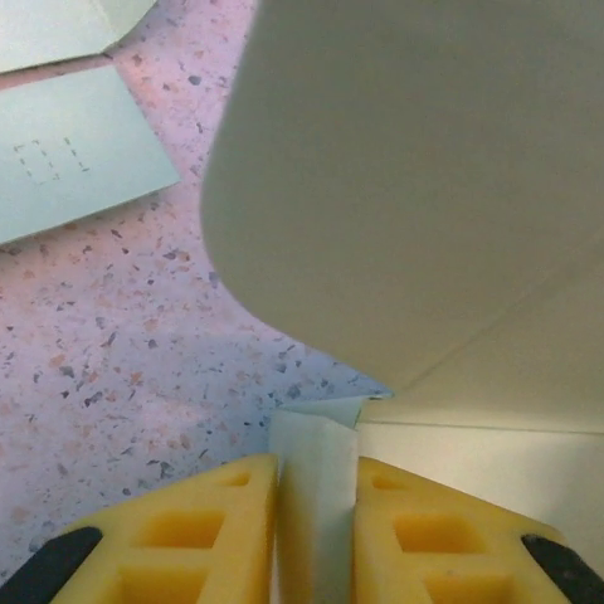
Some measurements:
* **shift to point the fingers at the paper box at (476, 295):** 2 cm to the right / 4 cm up
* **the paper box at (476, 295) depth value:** 7 cm
